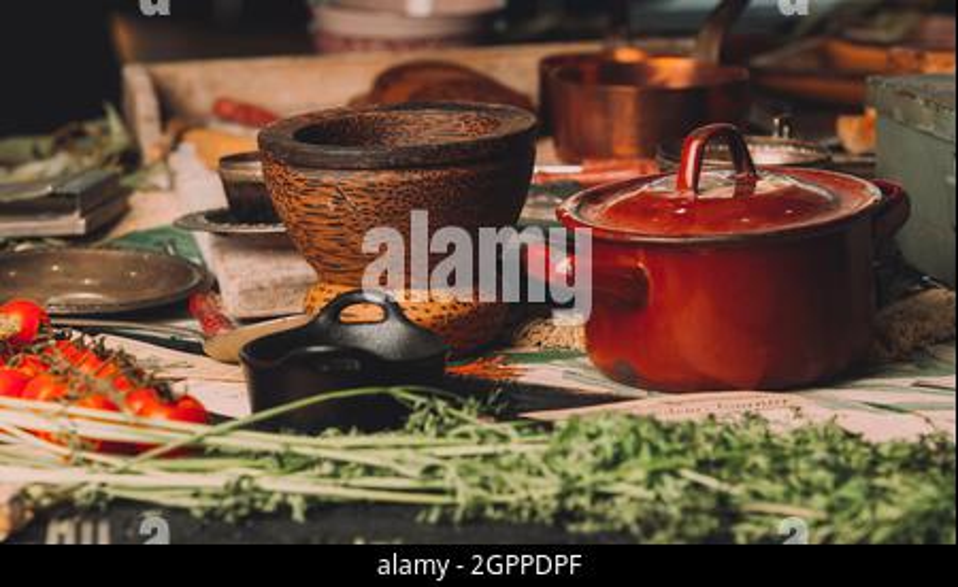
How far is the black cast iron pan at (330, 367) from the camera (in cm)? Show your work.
Endpoints: (241, 361), (446, 361)
Actual size: about 24.2 cm
Size in pixels = 446 - 241 = 205 px
Focal length: about 1640 px
Depth = focal length * actual size / size in pixels = 1640 * 24.2 / 205 = 193.6 cm
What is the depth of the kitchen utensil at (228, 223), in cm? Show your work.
Endpoints: (173, 223), (285, 227)
Actual size: about 18.7 cm
Size in pixels = sqrt((285 - 173)^2 + (227 - 223)^2) = 112 px
Depth = focal length * actual size / size in pixels = 1640 * 18.7 / 112 = 273.8 cm
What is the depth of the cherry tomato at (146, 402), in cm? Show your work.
Endpoints: (123, 402), (164, 402)
Actual size: about 4.8 cm
Size in pixels = 164 - 123 = 41 px
Depth = focal length * actual size / size in pixels = 1640 * 4.8 / 41 = 192.0 cm
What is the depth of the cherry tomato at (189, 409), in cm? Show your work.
Endpoints: (173, 411), (207, 411)
Actual size: about 4.1 cm
Size in pixels = 207 - 173 = 34 px
Depth = focal length * actual size / size in pixels = 1640 * 4.1 / 34 = 197.8 cm
